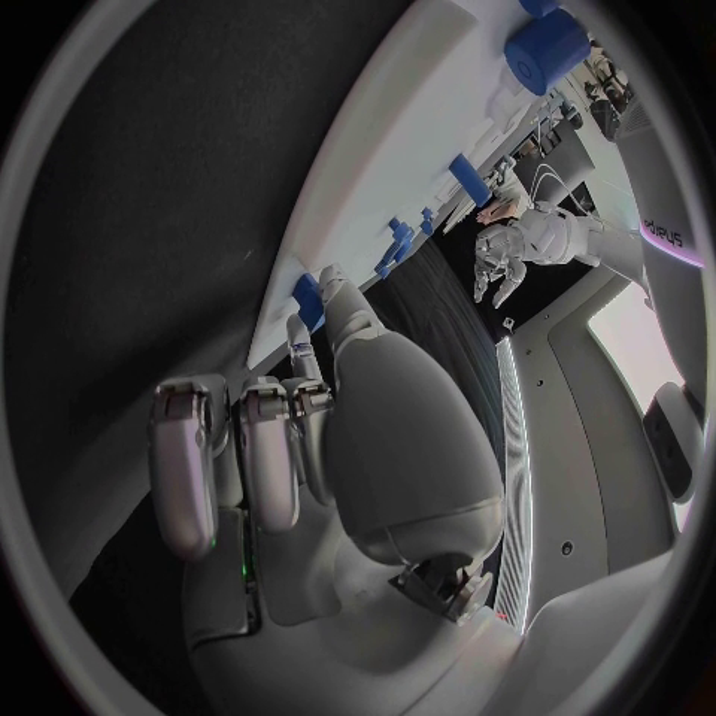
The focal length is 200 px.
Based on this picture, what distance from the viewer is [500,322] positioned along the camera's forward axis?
2499mm

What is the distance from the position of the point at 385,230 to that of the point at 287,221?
9.0 centimetres

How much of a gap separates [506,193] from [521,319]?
1808mm

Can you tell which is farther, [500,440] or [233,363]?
[500,440]

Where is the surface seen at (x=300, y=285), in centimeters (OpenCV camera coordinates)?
(-3.4, -3.7, 12.4)

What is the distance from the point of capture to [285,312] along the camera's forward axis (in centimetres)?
14.9

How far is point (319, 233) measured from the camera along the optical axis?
82 millimetres

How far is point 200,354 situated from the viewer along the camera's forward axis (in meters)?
0.095

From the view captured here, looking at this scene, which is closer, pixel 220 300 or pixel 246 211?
pixel 246 211

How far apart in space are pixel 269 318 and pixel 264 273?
0.121ft

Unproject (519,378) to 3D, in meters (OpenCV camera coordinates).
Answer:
(2.035, 0.202, 1.943)

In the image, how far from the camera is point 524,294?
86.80 inches

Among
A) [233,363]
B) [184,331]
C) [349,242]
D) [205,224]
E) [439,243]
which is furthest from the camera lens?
[439,243]

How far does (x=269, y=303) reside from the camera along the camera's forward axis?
116mm

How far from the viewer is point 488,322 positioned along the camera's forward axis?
2585 mm

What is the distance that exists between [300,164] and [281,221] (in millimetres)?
24

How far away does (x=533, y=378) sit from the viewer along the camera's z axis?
1.745 m

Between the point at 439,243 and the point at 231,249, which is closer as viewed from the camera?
the point at 231,249

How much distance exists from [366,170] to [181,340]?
99 mm

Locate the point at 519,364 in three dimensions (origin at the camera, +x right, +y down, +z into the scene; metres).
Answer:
(2.155, 0.075, 2.062)

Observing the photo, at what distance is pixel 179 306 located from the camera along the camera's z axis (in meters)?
0.061

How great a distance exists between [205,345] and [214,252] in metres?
0.052

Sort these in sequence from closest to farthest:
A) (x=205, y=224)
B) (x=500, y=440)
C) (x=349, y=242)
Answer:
(x=205, y=224), (x=349, y=242), (x=500, y=440)
